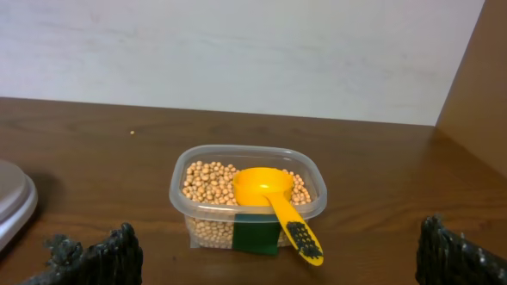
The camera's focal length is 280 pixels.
### Is the gripper currently to the right of the white scale near (x=18, y=189), so that it must move left? Answer yes or no.
Yes

### Is the yellow scoop near (x=262, y=184) found on the right side of the jaws from the camera's view? Answer yes or no.
No

### How much farther forward along the gripper's axis is the white scale near (x=18, y=189) than the fingertips?
17.3cm

### How far is it, along the gripper's heading, from the fingertips to the yellow scoop near (x=262, y=184)?
19.1cm

